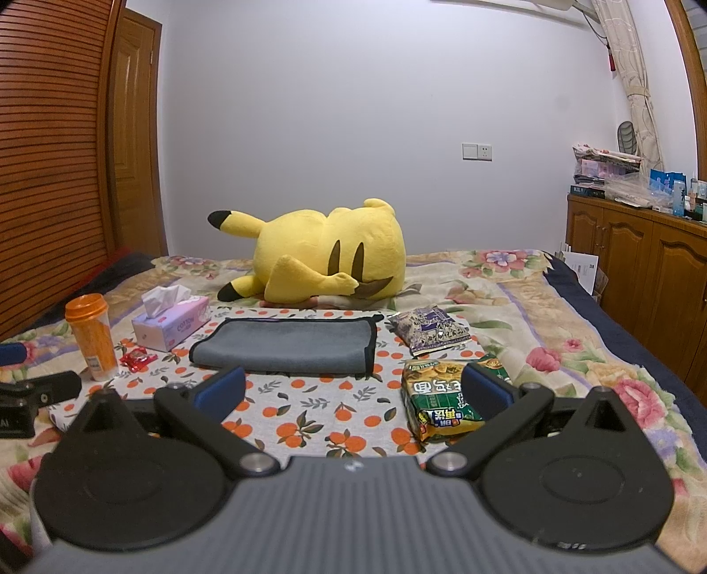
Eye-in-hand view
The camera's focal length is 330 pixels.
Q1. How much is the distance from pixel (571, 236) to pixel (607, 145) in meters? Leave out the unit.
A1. 0.67

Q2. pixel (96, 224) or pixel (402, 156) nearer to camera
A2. pixel (96, 224)

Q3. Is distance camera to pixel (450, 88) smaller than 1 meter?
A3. no

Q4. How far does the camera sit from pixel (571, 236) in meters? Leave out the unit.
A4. 1.60

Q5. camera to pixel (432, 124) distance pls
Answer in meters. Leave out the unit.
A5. 1.58

